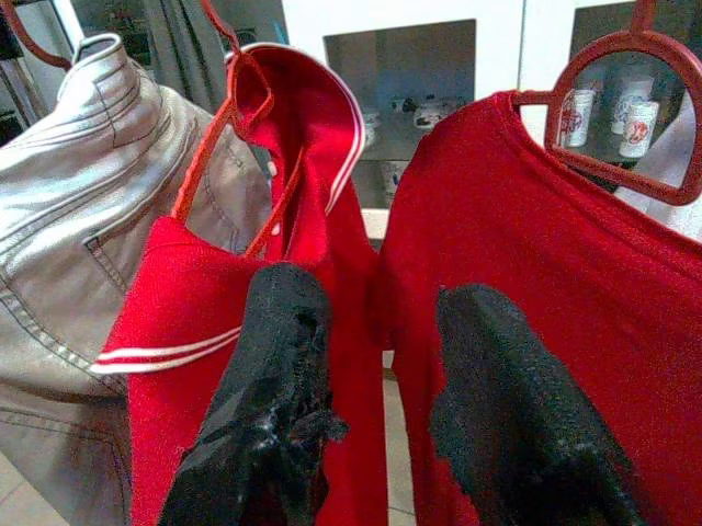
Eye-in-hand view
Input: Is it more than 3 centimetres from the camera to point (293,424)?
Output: yes
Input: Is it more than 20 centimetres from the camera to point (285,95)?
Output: yes
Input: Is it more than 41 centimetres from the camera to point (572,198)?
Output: no
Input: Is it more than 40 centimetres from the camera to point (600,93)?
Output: yes
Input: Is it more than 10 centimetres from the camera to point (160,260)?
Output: yes
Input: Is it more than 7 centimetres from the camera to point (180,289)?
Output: yes
